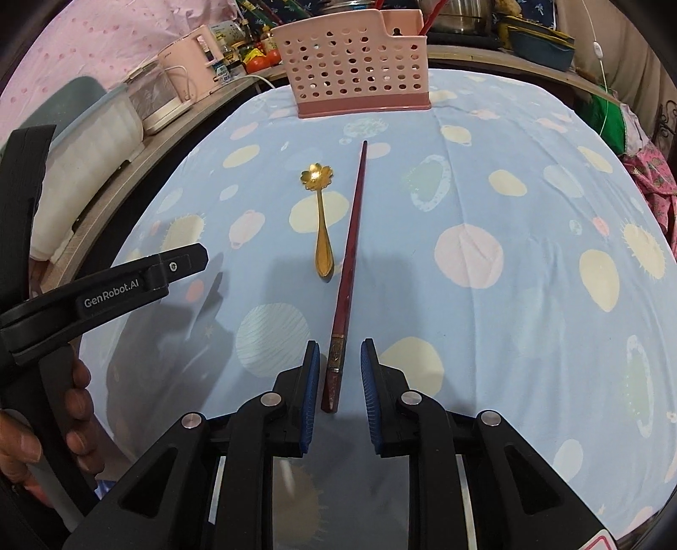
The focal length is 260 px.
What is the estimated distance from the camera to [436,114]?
0.820ft

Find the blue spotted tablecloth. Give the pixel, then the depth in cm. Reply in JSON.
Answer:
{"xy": [486, 190], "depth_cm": 17.1}

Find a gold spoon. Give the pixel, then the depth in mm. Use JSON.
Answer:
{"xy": [321, 224], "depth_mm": 186}

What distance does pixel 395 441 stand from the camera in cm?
6.4

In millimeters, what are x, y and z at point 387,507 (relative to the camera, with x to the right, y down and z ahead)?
(22, 102, 86)

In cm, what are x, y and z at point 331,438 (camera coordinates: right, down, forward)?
(-0.4, 7.4, 11.1)

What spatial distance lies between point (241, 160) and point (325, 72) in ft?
0.514

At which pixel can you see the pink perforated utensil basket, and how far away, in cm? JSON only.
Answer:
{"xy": [359, 72], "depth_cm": 24.1}

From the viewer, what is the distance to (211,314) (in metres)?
0.167

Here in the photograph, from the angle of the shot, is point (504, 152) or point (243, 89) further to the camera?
point (243, 89)

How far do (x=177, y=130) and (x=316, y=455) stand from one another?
1.873ft

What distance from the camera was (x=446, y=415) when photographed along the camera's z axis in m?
0.068

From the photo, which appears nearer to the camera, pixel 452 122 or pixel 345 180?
pixel 345 180

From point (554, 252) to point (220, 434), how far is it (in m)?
0.205

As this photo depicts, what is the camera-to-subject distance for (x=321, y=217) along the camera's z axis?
19.1cm

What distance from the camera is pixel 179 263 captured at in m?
0.135

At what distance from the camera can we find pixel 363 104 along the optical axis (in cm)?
28.0

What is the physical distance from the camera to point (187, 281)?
0.628 ft

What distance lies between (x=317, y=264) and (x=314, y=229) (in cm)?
3.4

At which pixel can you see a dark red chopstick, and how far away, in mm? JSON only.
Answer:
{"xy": [353, 237], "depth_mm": 171}
